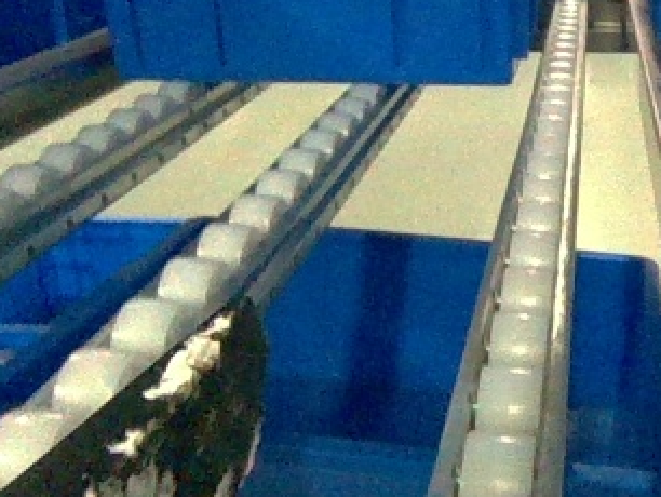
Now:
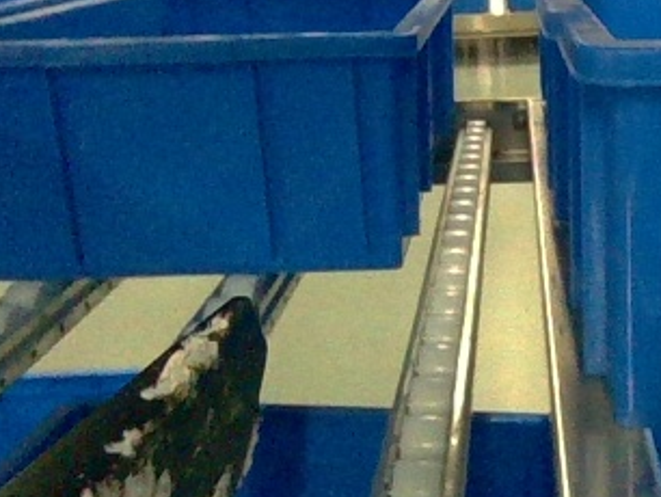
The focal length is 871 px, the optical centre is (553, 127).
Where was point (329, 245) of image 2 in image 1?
[445, 60]
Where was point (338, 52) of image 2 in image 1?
out of view
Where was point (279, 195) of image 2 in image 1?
[402, 10]
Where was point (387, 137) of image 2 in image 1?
out of view
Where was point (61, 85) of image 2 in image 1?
out of view
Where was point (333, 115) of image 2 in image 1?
out of view
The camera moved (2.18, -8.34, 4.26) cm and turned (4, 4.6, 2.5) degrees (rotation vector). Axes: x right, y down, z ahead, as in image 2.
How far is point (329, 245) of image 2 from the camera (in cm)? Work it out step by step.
In image 1: (445, 60)
Lens distortion: small
Without the rotation = (445, 60) rotated by (-4, -4.6, -2.5) degrees = (372, 127)
Parallax in y = 127 - 245 = -118 px
Pixels from centre = 127 - 127 = 0 px
Depth = (focal length × move down - pixels from centre × move ahead) / parallax = (871 × (-8.34) - 0 × 4.26) / (-118) = (-7264.14 - 0) / (-118) = -7264.14 / (-118) = 61.6 cm
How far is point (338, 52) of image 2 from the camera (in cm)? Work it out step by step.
In image 1: out of view, so can't triangulate
Depth by eye ≈ 56.7 cm
